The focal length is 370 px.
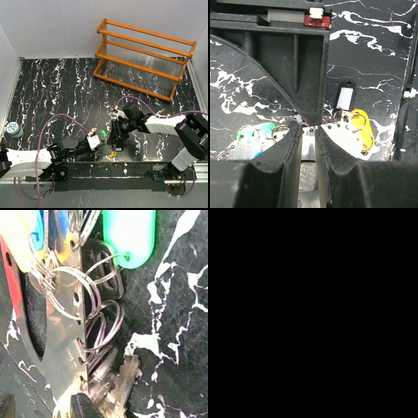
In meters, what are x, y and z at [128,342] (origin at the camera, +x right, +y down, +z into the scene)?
(0.010, 0.012, 0.152)

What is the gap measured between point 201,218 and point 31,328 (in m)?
0.123

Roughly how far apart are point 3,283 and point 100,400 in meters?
0.094

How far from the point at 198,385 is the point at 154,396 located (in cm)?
2.4

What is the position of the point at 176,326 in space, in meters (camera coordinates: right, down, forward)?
(0.024, 0.004, 0.131)

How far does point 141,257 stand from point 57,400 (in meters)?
0.102

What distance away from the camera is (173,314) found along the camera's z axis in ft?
0.429

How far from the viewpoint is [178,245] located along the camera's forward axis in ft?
0.396

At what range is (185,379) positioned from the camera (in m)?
0.137

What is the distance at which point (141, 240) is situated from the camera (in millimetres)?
126

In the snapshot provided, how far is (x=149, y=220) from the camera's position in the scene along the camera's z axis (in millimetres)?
122

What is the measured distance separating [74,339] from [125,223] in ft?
0.174

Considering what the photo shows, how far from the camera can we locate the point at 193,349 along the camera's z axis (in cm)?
12.9

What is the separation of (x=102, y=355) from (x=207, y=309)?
5.4 centimetres

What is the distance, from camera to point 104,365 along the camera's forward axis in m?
0.160

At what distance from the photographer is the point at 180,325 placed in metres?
0.130

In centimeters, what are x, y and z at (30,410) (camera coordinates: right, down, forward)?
(-5.3, 6.8, 25.6)

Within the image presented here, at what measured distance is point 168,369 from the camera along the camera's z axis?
0.463ft
